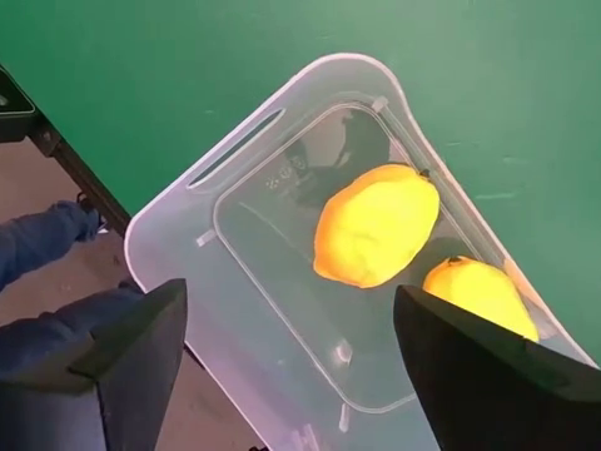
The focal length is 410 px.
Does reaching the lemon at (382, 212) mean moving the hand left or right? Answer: right
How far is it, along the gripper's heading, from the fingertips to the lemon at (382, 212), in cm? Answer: 7.4
